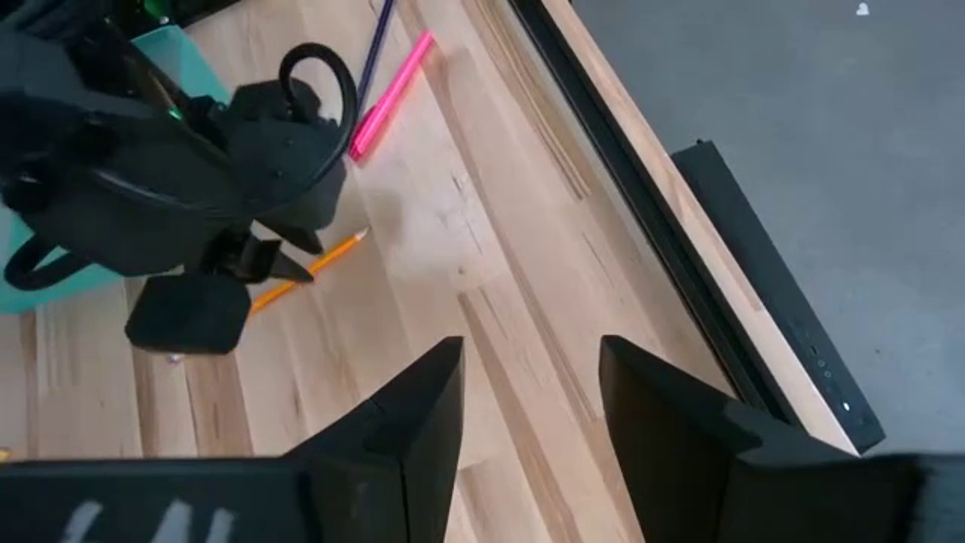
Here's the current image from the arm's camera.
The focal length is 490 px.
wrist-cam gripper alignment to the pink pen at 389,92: left: 10.0 cm, then up: 5.2 cm
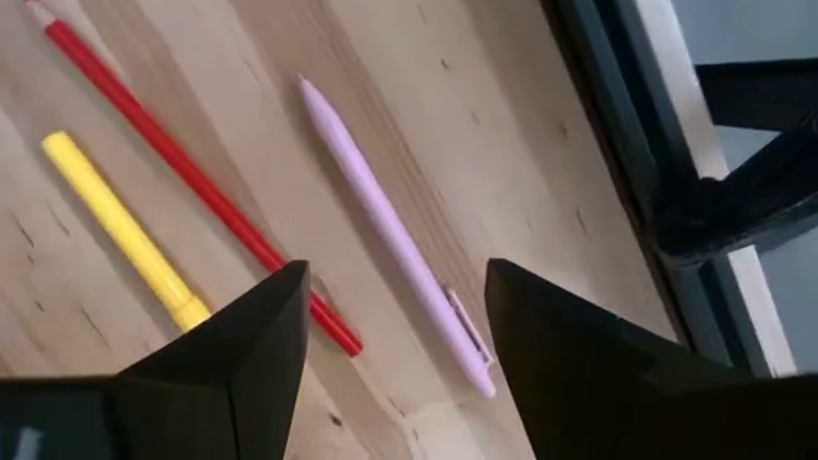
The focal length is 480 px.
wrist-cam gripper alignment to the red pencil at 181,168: left: 7.4 cm, then up: 0.5 cm
